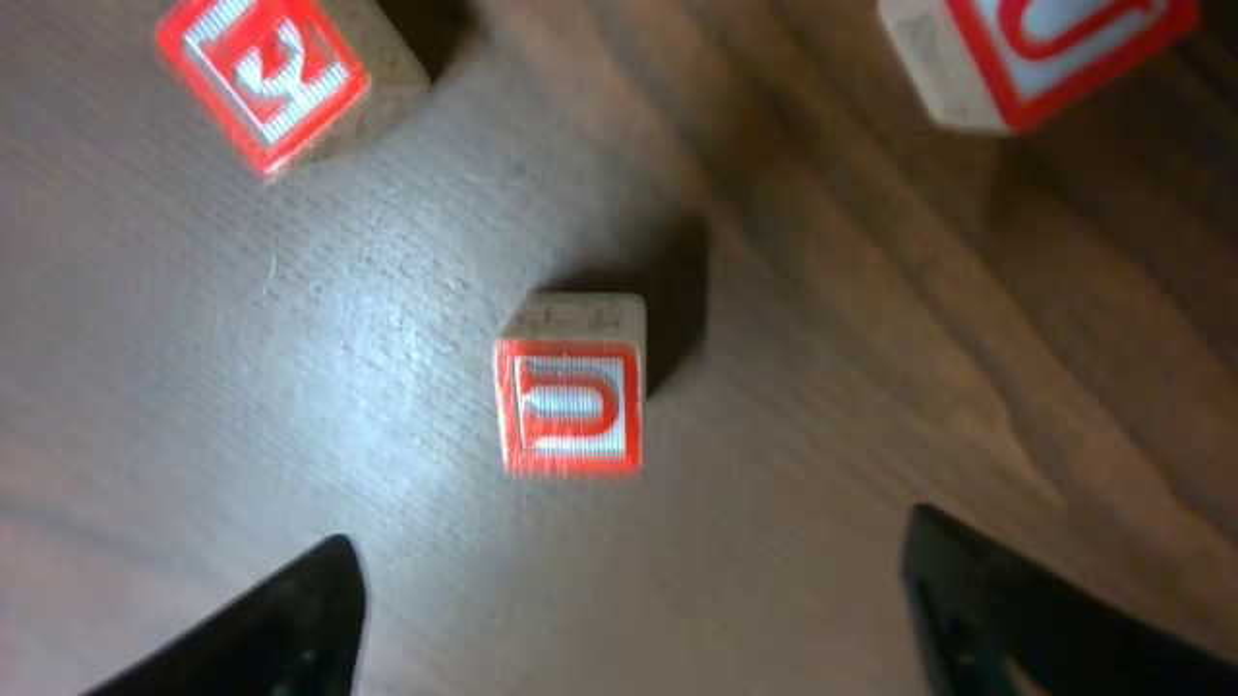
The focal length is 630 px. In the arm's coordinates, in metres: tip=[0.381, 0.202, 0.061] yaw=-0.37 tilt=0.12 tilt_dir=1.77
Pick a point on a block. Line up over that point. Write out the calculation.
Block: at (569, 348)
Going straight down, the gripper lands at: (625, 451)
Gap right in the picture ≈ -0.011 m
Gap up in the picture ≈ 0.023 m
Picture right, in the arm's axes = (cos(yaw), sin(yaw)) = (cos(-0.37), sin(-0.37)) = (0.932, -0.362)
Picture up, in the arm's axes = (-sin(yaw), cos(yaw)) = (0.362, 0.932)
Move = gap right × picture right + gap up × picture up = -0.011 × (0.932, -0.362) + 0.023 × (0.362, 0.932) = (-0.002, 0.025) m
New position = tip + move = (0.381, 0.202) + (-0.002, 0.025) = (0.379, 0.227) m
Distance to move = √((-0.002)² + 0.025²) = 0.025 m
Lined up already (within 0.02 m)? 0.025 ≥ 0.02, so no
